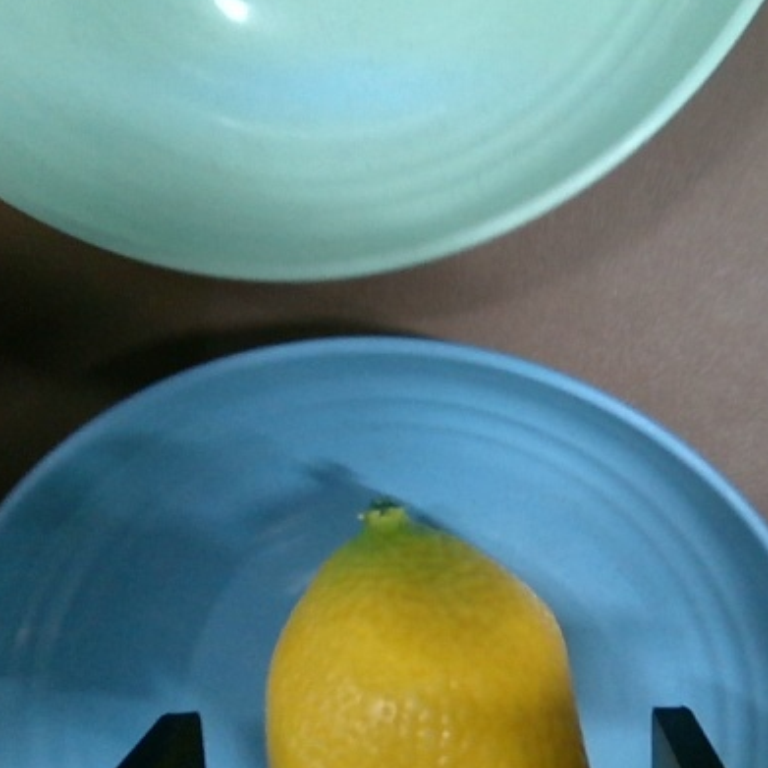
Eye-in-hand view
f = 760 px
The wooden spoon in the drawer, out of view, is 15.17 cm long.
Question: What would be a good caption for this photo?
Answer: A yellow lemon rests in a blue dish beside a pale green one.

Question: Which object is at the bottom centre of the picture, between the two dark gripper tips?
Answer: A lemon

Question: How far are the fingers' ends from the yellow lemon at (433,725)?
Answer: 0.044 m

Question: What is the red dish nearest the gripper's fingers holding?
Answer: That dish is blue, not red; it holds a lemon.

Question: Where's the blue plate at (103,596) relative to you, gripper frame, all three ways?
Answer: 0.069 m to the left, then 0.028 m up, then 0.000 m back

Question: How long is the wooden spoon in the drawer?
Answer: The wooden spoon is 15.17 cm long.

